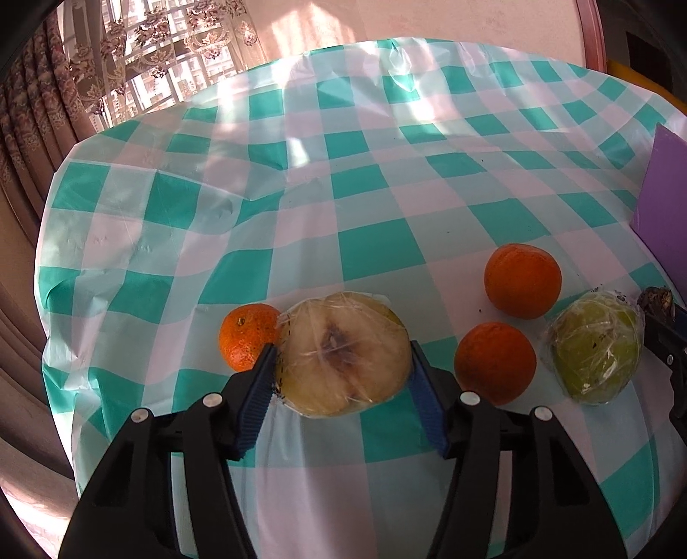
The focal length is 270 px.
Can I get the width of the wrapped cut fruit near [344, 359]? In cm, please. 5.9 cm
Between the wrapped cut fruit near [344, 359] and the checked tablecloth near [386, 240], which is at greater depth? The checked tablecloth
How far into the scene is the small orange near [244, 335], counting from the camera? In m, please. 0.125 m
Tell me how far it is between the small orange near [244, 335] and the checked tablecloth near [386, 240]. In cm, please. 12.3 cm
